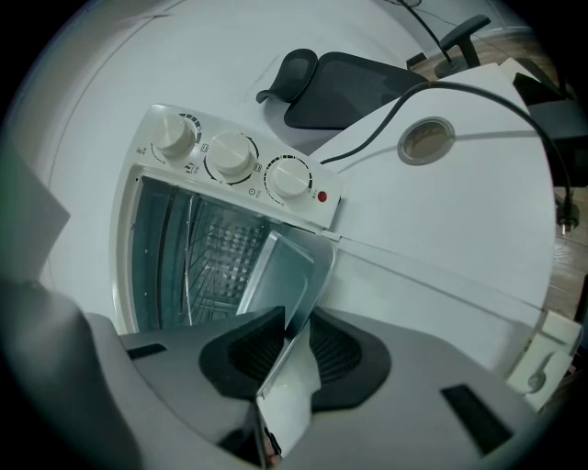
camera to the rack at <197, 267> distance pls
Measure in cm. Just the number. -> 34.0
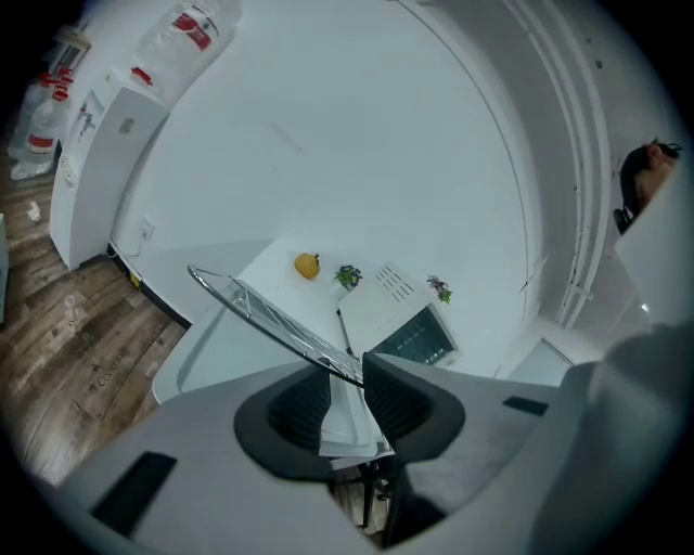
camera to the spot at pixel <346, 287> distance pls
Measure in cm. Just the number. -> 68.8
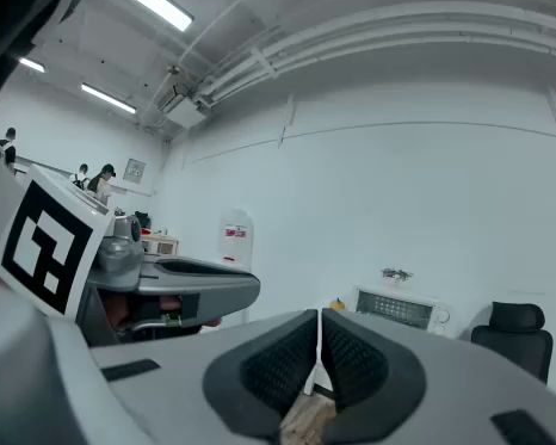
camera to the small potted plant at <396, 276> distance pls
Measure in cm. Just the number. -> 68.7
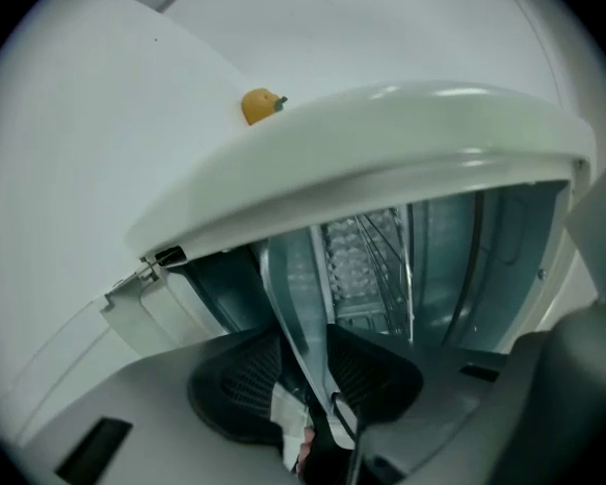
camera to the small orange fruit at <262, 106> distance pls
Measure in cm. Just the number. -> 25.3
